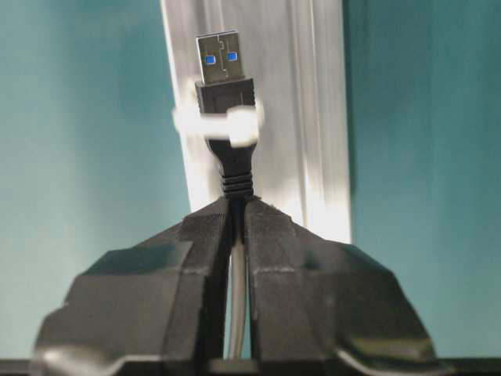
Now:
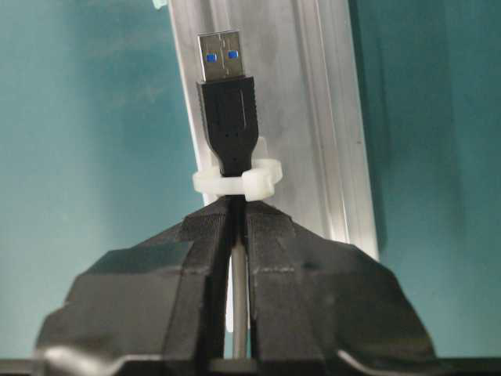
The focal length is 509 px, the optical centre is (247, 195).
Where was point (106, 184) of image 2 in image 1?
[73, 120]
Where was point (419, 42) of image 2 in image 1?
out of view
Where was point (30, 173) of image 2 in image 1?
out of view
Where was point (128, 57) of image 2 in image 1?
out of view
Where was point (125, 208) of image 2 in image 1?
[93, 147]
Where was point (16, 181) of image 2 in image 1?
out of view
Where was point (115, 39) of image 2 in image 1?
out of view
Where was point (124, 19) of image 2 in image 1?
out of view
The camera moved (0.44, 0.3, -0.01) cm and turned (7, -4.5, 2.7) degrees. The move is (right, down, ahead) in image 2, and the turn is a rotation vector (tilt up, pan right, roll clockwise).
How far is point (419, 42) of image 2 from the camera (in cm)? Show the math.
In image 1: out of view, so can't triangulate
Depth by eye ≈ 20.0 cm
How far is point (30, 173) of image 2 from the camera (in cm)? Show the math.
In image 1: out of view, so can't triangulate
Depth by eye ≈ 20.5 cm
